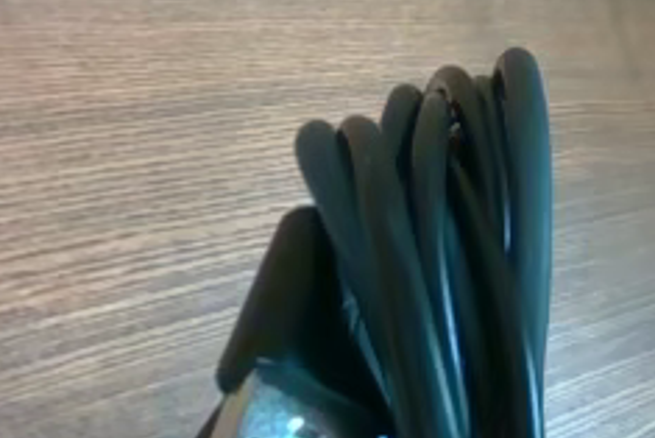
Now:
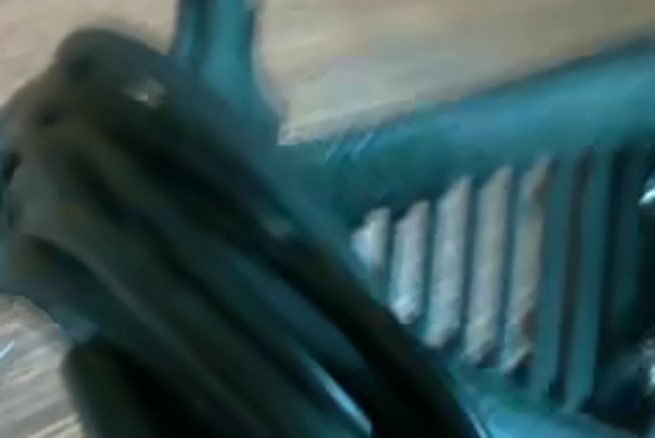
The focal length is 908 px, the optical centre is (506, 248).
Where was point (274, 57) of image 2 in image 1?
hidden
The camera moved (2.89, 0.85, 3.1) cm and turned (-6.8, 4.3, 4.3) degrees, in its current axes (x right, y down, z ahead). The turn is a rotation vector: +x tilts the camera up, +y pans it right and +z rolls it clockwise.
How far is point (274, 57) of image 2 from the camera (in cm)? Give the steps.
In image 1: hidden, so can't triangulate
Depth ≈ 33.2 cm
